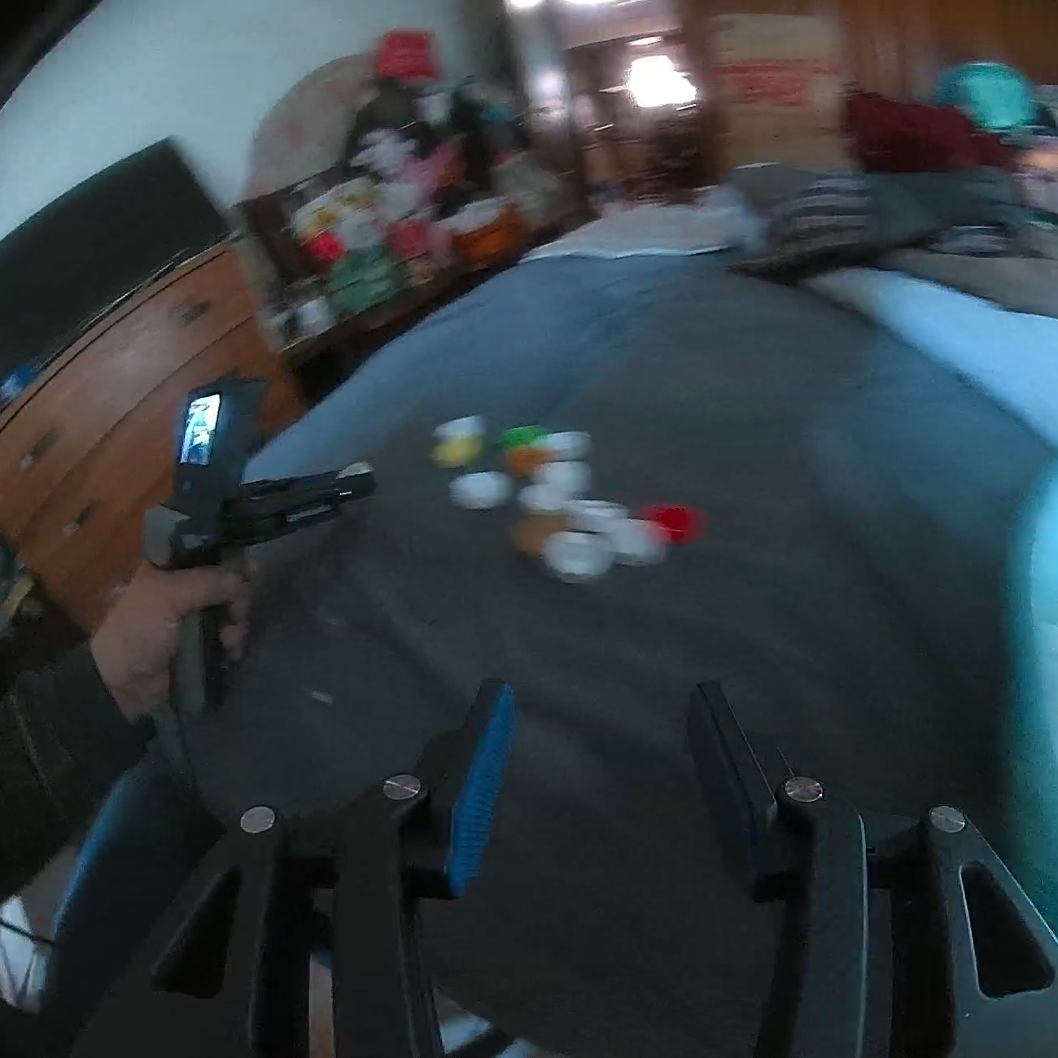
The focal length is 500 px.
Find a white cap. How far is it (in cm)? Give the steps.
Position in the image: (484, 490)
Endpoints: (450, 490), (512, 490)
Apparent size = 512 - 450 = 62 px
Real size ~ 4.9 cm
Distance = focal length * real size / apparent size = 500 * 4.9 / 62 = 39.5 cm
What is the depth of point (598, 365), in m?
0.505
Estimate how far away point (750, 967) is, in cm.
14.6
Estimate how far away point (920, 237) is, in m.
0.536
